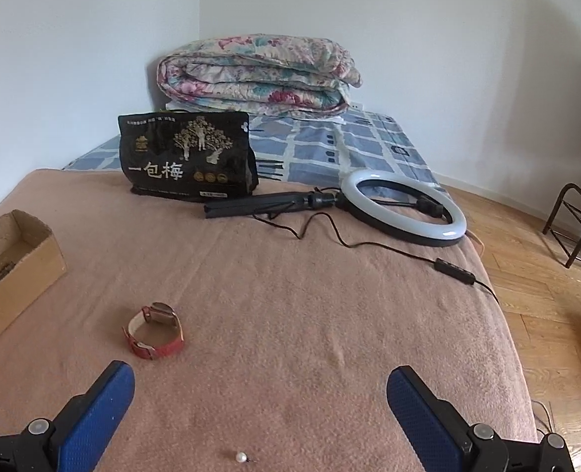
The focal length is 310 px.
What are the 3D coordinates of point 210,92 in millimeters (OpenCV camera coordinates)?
(-282, -544, 1024)

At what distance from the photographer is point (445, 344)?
29.7cm

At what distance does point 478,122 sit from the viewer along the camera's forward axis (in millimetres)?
1373

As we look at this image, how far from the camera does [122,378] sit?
87 millimetres

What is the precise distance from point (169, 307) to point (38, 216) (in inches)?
15.44

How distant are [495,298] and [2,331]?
2.245 ft

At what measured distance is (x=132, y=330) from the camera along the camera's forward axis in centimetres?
26.7

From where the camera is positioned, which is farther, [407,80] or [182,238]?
[407,80]

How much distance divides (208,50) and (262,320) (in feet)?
3.331

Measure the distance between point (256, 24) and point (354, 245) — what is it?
1393mm

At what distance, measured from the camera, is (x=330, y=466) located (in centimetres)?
18.9

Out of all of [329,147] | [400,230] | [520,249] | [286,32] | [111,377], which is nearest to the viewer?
[111,377]

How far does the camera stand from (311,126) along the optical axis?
1012mm

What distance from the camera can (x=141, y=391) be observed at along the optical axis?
0.722ft

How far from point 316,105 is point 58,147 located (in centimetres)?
85.8

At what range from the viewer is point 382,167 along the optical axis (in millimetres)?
770

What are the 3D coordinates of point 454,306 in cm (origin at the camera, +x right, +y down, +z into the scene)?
(21.8, 8.5, 35.2)

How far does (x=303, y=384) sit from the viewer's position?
25.0 cm

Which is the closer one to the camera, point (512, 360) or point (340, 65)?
point (512, 360)

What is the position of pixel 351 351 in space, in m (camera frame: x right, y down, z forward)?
(0.063, 0.113, 0.286)

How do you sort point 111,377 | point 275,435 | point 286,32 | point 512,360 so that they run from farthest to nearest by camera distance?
point 286,32, point 512,360, point 275,435, point 111,377

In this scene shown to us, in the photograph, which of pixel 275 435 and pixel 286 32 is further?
pixel 286 32

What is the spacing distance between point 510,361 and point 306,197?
0.389m
